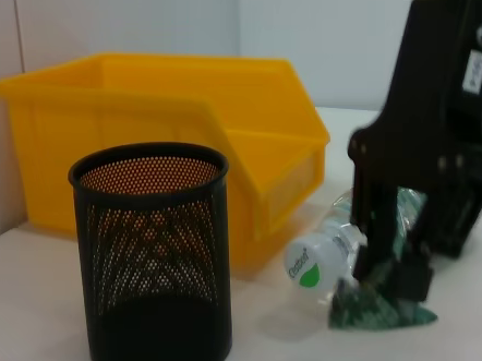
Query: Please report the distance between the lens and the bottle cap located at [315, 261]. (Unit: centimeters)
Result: About 37.4 centimeters.
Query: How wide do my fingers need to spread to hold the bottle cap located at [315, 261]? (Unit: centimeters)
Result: About 3.3 centimeters across.
